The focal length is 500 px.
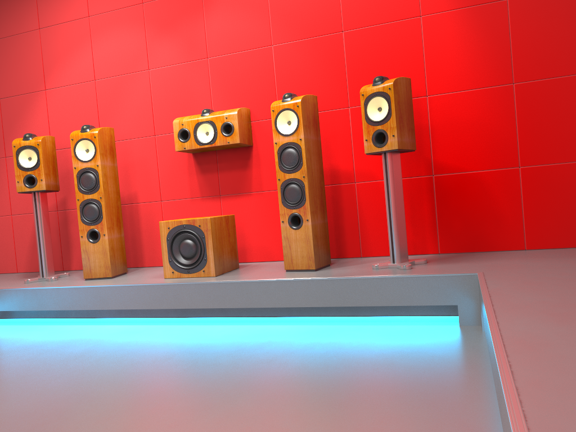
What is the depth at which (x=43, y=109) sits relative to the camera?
412cm

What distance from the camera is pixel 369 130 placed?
9.00 feet

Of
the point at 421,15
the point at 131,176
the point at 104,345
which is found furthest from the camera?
the point at 131,176

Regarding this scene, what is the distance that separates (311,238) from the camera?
2.87 m

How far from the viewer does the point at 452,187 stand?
3121 millimetres

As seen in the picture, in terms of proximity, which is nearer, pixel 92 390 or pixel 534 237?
pixel 92 390

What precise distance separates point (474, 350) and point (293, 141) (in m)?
1.49

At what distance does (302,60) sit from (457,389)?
2.43 metres

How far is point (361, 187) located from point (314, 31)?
1095mm

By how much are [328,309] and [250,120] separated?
4.86ft

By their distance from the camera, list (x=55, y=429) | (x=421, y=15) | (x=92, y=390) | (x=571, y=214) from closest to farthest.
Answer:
(x=55, y=429)
(x=92, y=390)
(x=571, y=214)
(x=421, y=15)

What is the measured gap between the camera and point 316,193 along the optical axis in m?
2.95

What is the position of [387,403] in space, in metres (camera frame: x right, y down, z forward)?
(0.32, 0.59, 1.58)

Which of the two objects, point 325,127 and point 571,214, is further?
point 325,127

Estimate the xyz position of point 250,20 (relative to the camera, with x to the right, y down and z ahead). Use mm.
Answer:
(-266, -1370, 3496)

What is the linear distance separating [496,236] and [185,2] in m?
2.70

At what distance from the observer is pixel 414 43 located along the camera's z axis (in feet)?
10.3

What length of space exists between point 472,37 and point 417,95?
1.50ft

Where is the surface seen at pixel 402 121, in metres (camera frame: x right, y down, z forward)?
(0.62, -0.51, 2.70)

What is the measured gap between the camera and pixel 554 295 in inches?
70.3

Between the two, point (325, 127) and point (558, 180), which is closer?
point (558, 180)

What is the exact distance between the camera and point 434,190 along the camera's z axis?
3161 mm

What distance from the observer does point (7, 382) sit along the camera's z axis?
2.12m
